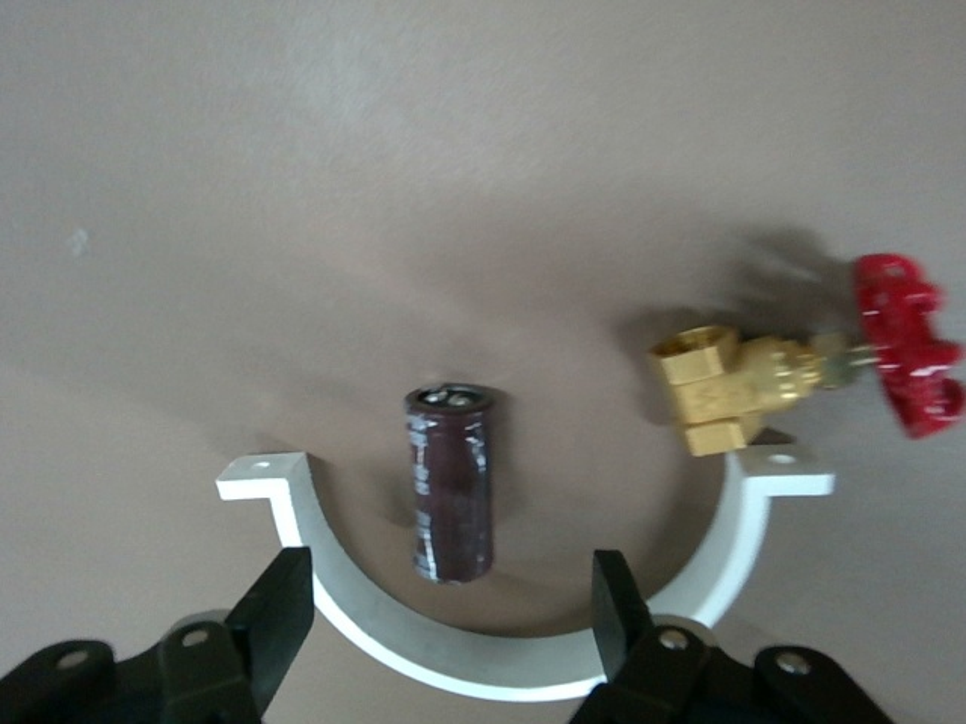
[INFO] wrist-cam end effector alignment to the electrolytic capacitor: left by 0.1 in, up by 1.0 in
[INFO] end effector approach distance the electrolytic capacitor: 0.9 in
